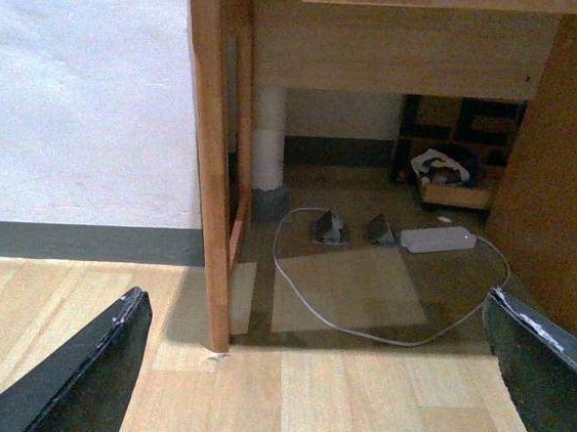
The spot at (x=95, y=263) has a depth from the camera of 37.8 inches.
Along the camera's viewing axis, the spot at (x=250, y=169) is 42.1 inches out.
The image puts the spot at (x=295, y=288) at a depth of 35.7 inches.
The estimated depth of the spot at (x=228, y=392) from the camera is 26.6 inches.
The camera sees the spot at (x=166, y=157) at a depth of 34.7 inches.
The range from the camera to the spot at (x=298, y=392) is 26.9 inches.
